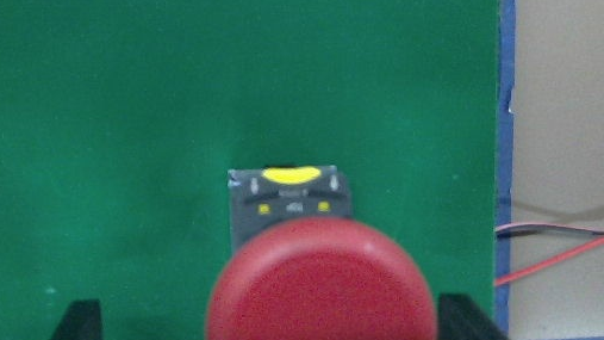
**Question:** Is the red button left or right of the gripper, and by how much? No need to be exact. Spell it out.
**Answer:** one centimetre to the right

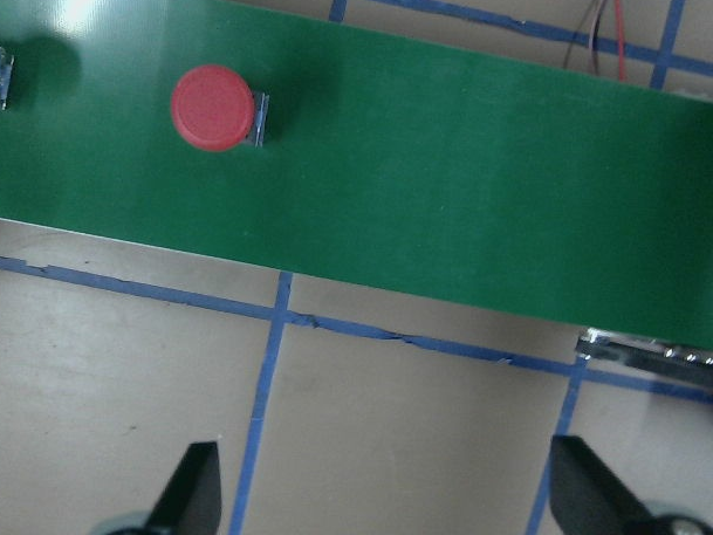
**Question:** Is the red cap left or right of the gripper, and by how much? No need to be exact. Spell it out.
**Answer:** eight centimetres to the left

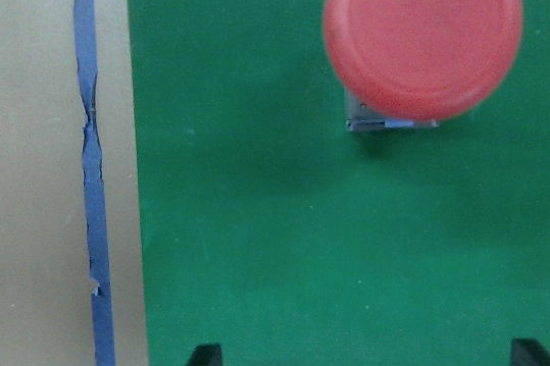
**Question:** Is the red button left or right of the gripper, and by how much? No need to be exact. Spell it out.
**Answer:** one centimetre to the right

